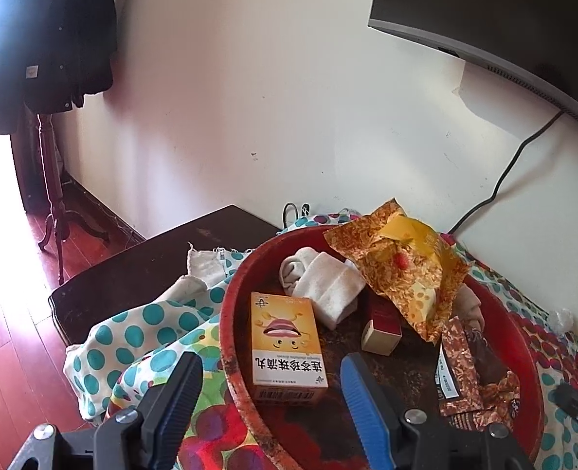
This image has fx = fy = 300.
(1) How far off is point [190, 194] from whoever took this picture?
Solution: 851 mm
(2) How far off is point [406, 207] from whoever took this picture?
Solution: 506 mm
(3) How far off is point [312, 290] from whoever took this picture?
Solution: 247 mm
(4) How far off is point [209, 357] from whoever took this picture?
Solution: 207 mm
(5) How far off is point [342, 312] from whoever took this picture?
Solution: 239 mm
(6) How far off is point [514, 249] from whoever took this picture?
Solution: 400 mm
